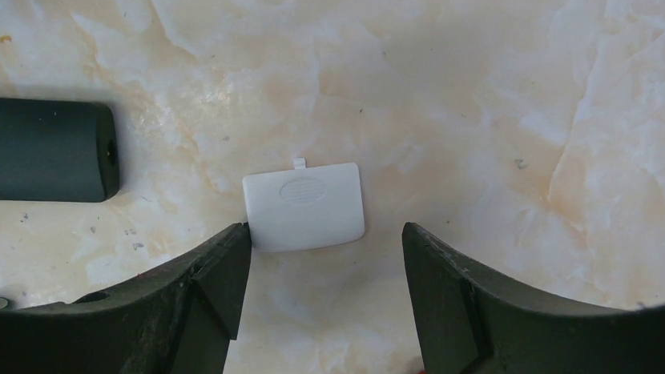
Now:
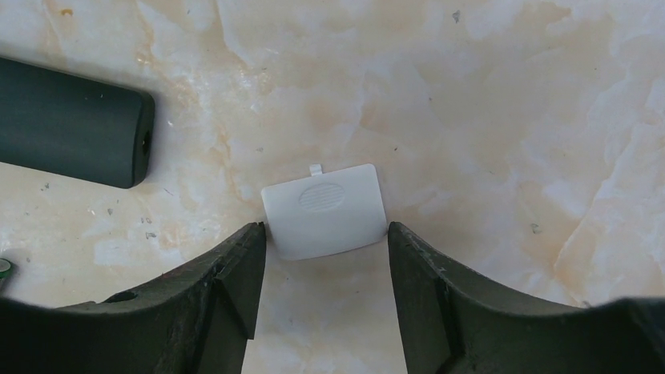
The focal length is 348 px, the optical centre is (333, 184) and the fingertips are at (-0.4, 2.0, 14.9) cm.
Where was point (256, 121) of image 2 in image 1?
[216, 110]
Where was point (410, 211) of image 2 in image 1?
[389, 172]
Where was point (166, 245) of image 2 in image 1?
[155, 252]
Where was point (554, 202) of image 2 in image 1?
[534, 133]
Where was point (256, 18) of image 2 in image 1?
[193, 6]
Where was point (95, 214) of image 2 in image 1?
[79, 235]
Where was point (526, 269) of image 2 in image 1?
[520, 207]
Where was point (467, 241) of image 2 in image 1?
[455, 190]
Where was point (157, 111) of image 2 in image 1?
[116, 120]
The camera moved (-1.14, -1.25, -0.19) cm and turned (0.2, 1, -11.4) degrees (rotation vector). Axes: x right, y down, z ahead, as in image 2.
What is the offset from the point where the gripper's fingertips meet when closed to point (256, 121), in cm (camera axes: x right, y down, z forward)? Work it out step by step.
In image 1: (216, 110)
Lens distortion: small
With the camera's turn undone = (216, 110) rotated by (-0.2, -1, 11.4) degrees = (226, 88)
Shift in y = 88 − 121 = -33 px
Pixels from centre = 88 − 184 = -96 px
Depth = (focal length × move down − pixels from centre × move ahead) ÷ shift = (348 × (-1.25) − (-96) × (-0.19)) ÷ (-33) = (-435 − 18.24) ÷ (-33) = -453.24 ÷ (-33) = 13.7 cm
Right of the camera = (x − centre x) × depth ÷ focal length = (256 − 333) × 13.7 ÷ 348 = -3.0 cm
Down from the camera = (y − centre y) × depth ÷ focal length = (121 − 184) × 13.7 ÷ 348 = -2.5 cm
From the fingertips = (right, down, depth) − fingertips = (-3.0, -2.5, 13.7) − (-0.4, 2.0, 14.9) = (-2.6, -4.5, -1.2) cm
Is that point where the fingertips would close? no
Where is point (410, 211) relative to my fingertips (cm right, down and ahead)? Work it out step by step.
In image 1: (389, 172)
Lens distortion: small
With the camera's turn undone = (389, 172) rotated by (-0.2, -1, 11.4) degrees = (384, 184)
Shift in y = 184 − 211 = -27 px
Pixels from centre = 184 − 184 = 0 px
Depth = (focal length × move down − pixels from centre × move ahead) ÷ shift = (348 × (-1.25) − 0 × (-0.19)) ÷ (-27) = (-435 − 0) ÷ (-27) = -435 ÷ (-27) = 16.1 cm
Right of the camera = (x − centre x) × depth ÷ focal length = (410 − 333) × 16.1 ÷ 348 = 3.6 cm
Down from the camera = (y − centre y) × depth ÷ focal length = (211 − 184) × 16.1 ÷ 348 = 1.2 cm
From the fingertips = (right, down, depth) − fingertips = (3.6, 1.2, 16.1) − (-0.4, 2.0, 14.9) = (4.0, -0.8, 1.2) cm
Is that point where the fingertips would close? maybe
